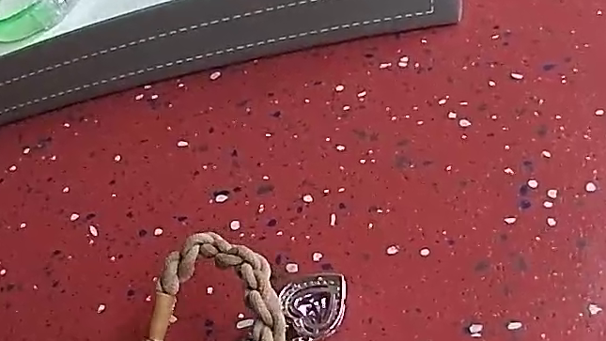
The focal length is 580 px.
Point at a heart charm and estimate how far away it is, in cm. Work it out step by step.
Pixel: (313, 305)
Edges: (309, 275), (324, 339)
Span in pixels = √((324 − 309)² + (339 − 275)²) = 66 px
True span ≈ 1.8 cm
Distance from the camera = focal length × true span / span in pixels = 580 × 1.8 / 66 = 15.8 cm
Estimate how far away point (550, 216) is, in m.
0.15
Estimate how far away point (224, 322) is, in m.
0.16
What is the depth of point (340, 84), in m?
0.20
